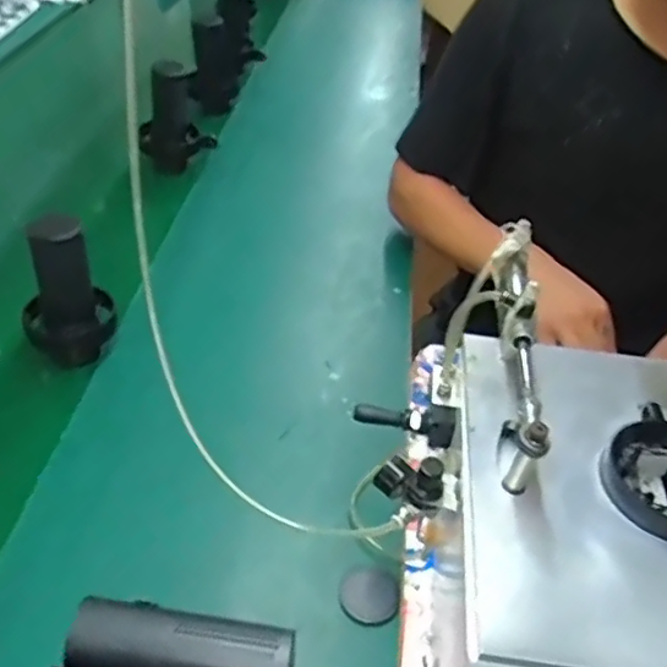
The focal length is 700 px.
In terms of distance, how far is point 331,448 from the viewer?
0.741 m

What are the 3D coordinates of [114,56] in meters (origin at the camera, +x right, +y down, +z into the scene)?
(-0.666, -0.840, 2.120)

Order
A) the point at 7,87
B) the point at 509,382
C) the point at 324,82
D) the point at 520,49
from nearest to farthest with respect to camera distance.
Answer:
the point at 509,382, the point at 520,49, the point at 7,87, the point at 324,82

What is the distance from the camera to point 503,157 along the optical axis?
0.986 m

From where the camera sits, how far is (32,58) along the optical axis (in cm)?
141.0

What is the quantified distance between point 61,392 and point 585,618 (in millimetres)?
606

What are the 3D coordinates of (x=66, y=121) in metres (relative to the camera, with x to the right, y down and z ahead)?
(-0.548, -0.435, 1.433)

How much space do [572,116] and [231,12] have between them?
86.2cm

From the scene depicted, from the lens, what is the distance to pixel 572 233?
1.084 metres

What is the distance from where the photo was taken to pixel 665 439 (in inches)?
22.22

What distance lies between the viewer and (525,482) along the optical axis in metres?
0.521

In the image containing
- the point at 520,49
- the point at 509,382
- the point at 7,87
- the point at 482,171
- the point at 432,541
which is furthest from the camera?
the point at 7,87

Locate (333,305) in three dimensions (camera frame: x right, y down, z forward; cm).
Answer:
(0.0, -3.6, 90.3)

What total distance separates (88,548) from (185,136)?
28.09 inches

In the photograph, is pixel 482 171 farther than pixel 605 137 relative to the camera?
Yes

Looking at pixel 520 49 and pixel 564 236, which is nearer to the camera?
pixel 520 49

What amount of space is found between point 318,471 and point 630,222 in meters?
0.591

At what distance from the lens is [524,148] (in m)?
0.944

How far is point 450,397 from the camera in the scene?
2.109 feet

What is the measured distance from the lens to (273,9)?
200.1 cm

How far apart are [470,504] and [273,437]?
29.0 cm

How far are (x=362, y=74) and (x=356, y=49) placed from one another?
163 millimetres

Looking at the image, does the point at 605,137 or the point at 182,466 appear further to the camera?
the point at 605,137
